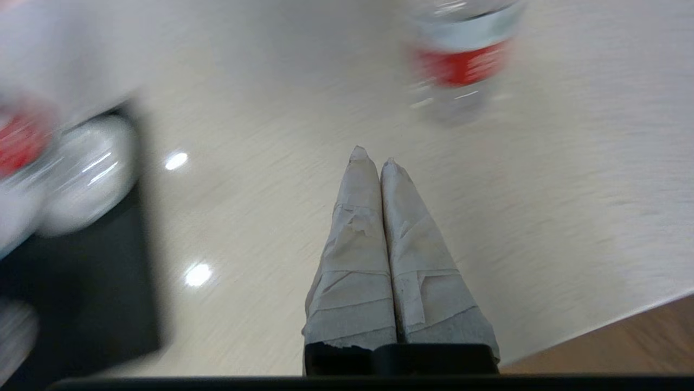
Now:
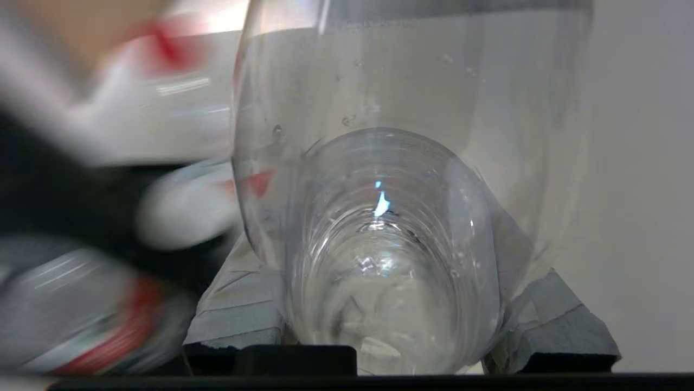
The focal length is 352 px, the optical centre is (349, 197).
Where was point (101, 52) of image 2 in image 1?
out of view
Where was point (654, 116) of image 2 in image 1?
out of view
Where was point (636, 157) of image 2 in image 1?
out of view
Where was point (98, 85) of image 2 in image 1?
out of view
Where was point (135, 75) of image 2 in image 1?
out of view
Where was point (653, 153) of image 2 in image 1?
out of view
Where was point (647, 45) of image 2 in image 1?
out of view
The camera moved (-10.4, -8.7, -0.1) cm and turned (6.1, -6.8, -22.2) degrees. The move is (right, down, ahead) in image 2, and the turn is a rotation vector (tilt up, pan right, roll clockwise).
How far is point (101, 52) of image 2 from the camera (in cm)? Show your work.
Match in image 1: out of view, so can't triangulate
Depth ≈ 48.5 cm
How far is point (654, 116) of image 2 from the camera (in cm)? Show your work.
Match in image 1: out of view, so can't triangulate
Depth ≈ 36.7 cm
